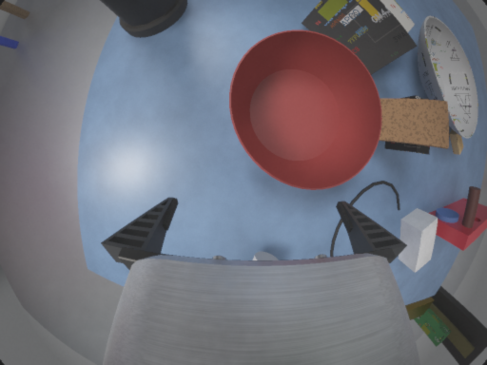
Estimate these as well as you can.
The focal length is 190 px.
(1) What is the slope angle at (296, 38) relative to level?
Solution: 84 degrees
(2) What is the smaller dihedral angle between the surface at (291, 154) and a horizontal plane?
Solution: 1 degree
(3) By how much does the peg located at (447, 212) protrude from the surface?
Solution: 0.8 cm
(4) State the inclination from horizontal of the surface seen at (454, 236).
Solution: 90 degrees
